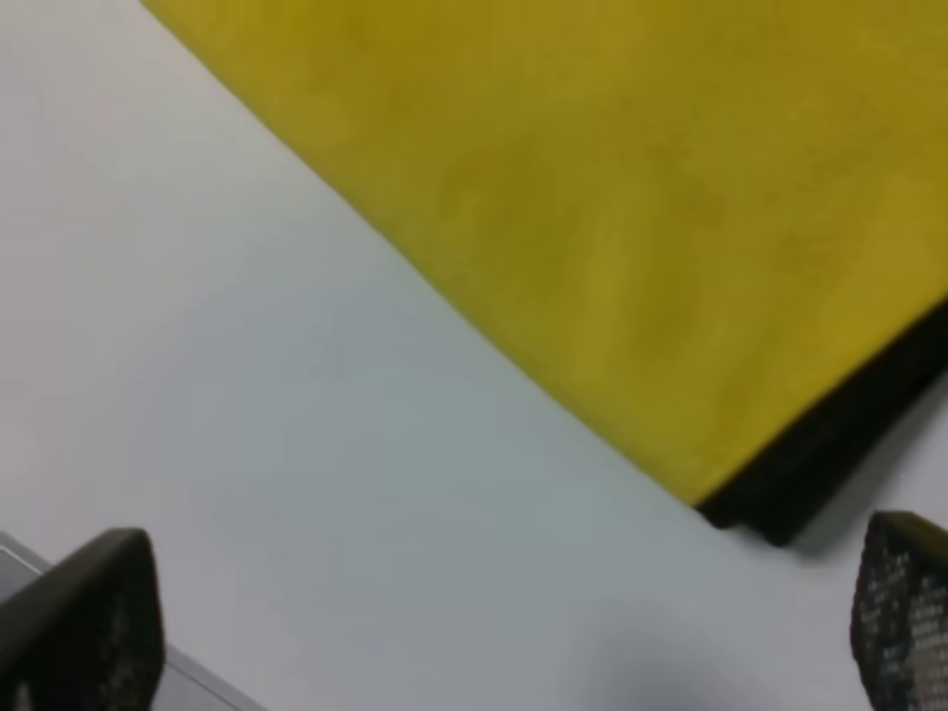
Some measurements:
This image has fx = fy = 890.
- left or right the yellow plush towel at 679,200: right
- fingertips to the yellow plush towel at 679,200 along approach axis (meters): 0.11
